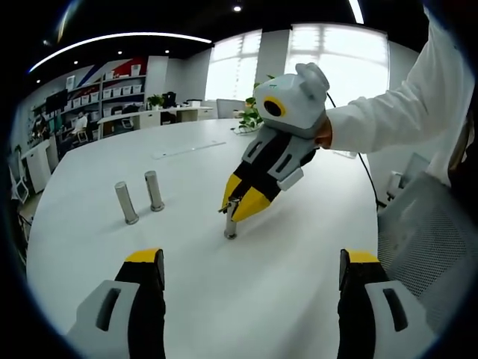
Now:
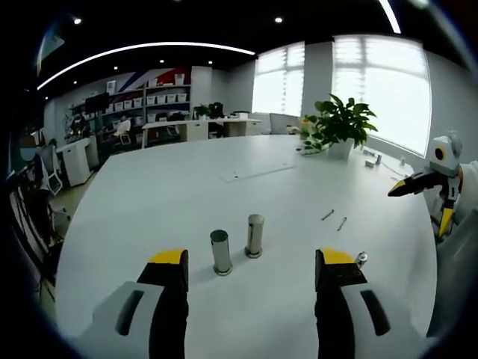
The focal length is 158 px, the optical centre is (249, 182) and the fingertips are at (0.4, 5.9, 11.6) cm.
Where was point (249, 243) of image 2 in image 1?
[151, 201]
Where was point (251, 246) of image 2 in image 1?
[154, 203]
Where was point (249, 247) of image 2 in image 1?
[153, 204]
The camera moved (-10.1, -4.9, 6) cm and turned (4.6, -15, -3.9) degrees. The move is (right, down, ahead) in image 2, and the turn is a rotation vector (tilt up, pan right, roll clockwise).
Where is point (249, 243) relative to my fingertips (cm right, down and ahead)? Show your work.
Same point in image 1: (151, 201)
Lens distortion: too large to triangulate
Estimated depth ≈ 20.3 cm
Right of the camera ≈ 0.0 cm
Down from the camera ≈ 8.2 cm
Offset = (right, down, depth) - fingertips = (0.0, 8.2, 20.3) - (0.4, 5.9, 11.6) = (-0.4, 2.3, 8.7) cm
If I closed now, would that point be between the fingertips? no
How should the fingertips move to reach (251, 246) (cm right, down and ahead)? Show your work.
Same point in image 1: (154, 203)
Lens distortion: too large to triangulate
Estimated depth ≈ 20.3 cm
Right of the camera ≈ 0.3 cm
Down from the camera ≈ 8.7 cm
Offset = (right, down, depth) - fingertips = (0.3, 8.7, 20.3) - (0.4, 5.9, 11.6) = (-0.1, 2.8, 8.7) cm
If I closed now, would that point be between the fingertips? no
